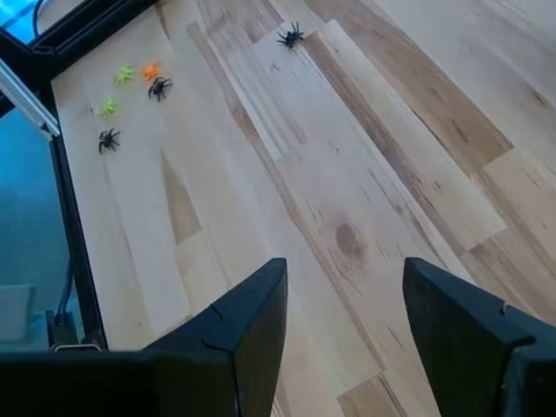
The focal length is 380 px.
1. Does the black spider at pixel (289, 39) appear on the right-hand side relative to the gripper? Return a boolean.
False
2. vertical offset, wrist-cam image, gripper line to the black spider at pixel (289, 39)
No need to be exact.
Up by 8 cm.
